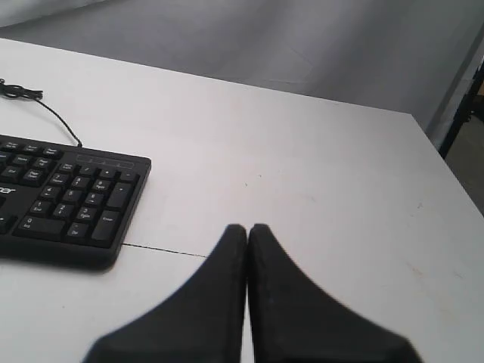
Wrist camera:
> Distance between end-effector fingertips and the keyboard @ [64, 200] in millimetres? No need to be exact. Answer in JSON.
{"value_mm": 261}
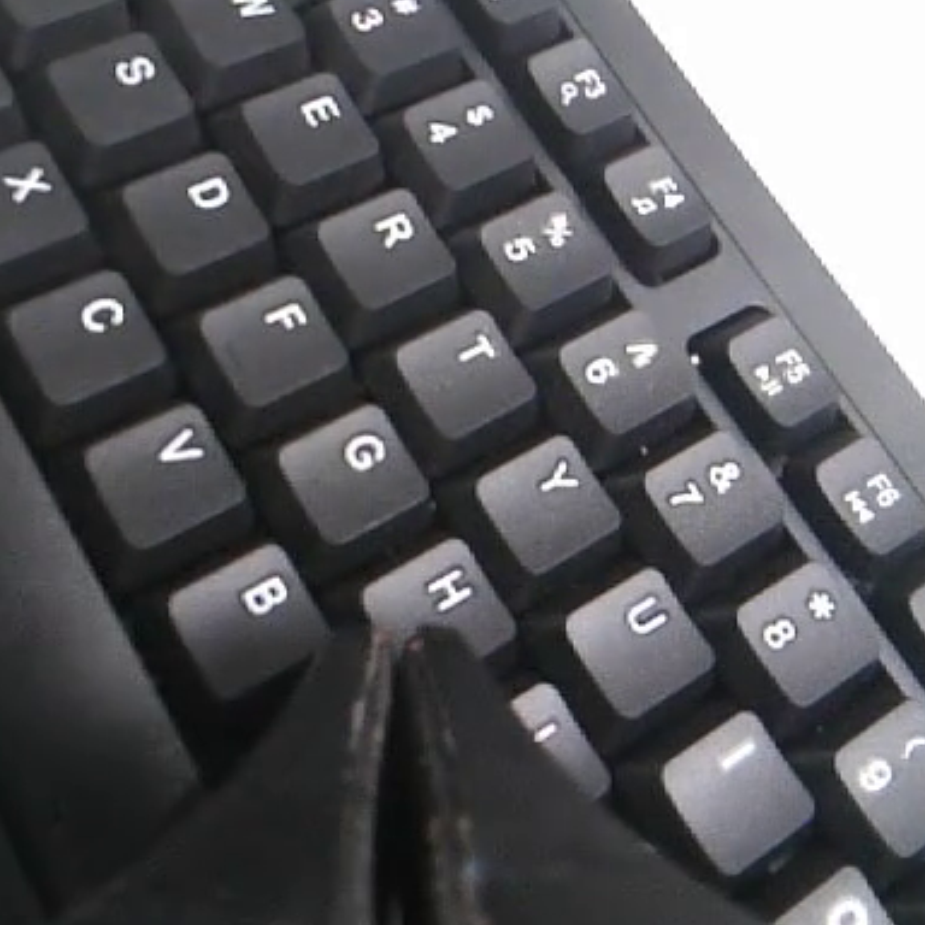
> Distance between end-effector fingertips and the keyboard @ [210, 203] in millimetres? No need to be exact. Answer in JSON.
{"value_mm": 71}
